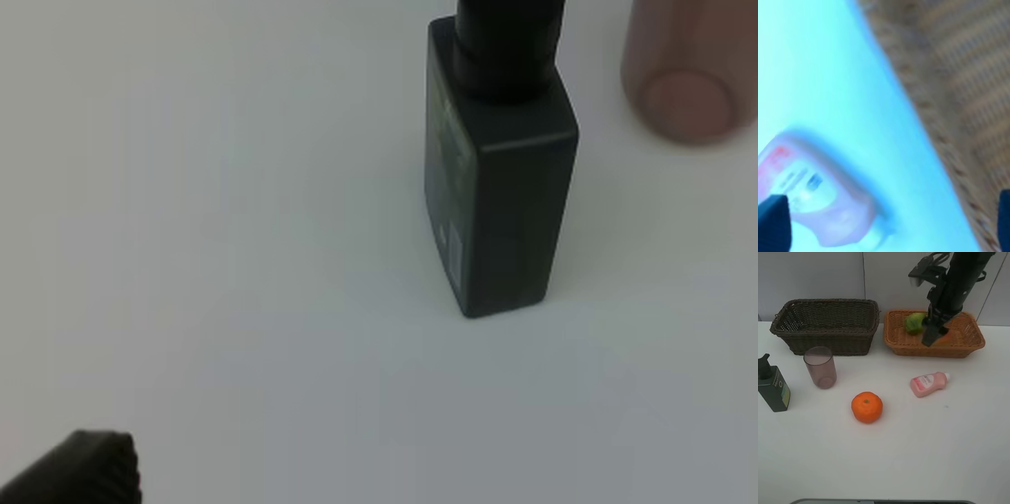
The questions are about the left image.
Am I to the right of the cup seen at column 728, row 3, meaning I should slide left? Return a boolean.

False

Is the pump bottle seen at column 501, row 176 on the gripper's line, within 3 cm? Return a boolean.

False

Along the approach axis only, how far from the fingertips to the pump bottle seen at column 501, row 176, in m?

0.214

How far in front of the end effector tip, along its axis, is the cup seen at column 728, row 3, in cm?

28.1

